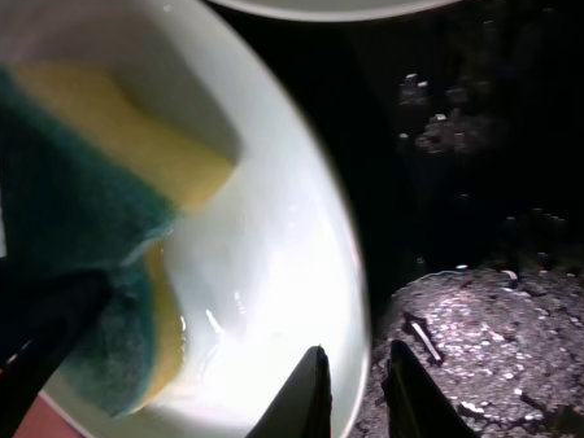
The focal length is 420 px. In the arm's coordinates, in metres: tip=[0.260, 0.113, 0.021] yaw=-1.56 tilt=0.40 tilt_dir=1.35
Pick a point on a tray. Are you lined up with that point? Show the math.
Tray: at (558, 252)
Going straight down, the gripper lands at: (387, 312)
Gap right in the picture ≈ 0.041 m
Gap up in the picture ≈ 0.027 m
Picture right, in the arm's axes = (cos(yaw), sin(yaw)) = (cos(-1.56), sin(-1.56)) = (0.011, -1.000)
Picture up, in the arm's axes = (-sin(yaw), cos(yaw)) = (1.000, 0.011)
Move = gap right × picture right + gap up × picture up = 0.041 × (0.011, -1.000) + 0.027 × (1.000, 0.011) = (0.027, -0.041) m
New position = tip + move = (0.260, 0.113) + (0.027, -0.041) = (0.287, 0.072) m
Length of the move = √(0.027² + (-0.041)²) = 0.049 m
Lined up (within 0.02 m)? 0.049 ≥ 0.02, so no
